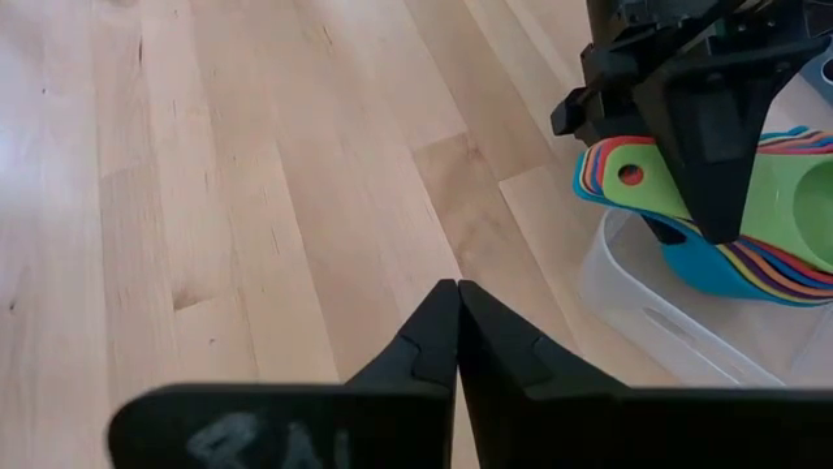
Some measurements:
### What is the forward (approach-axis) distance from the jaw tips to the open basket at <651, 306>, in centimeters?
12.8

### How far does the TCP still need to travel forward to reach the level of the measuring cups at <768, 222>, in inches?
2.9

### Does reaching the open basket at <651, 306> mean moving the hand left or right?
right

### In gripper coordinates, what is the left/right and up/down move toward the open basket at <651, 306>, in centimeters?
13.1 right and 7.5 down

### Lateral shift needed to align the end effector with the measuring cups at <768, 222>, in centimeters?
13.8 right

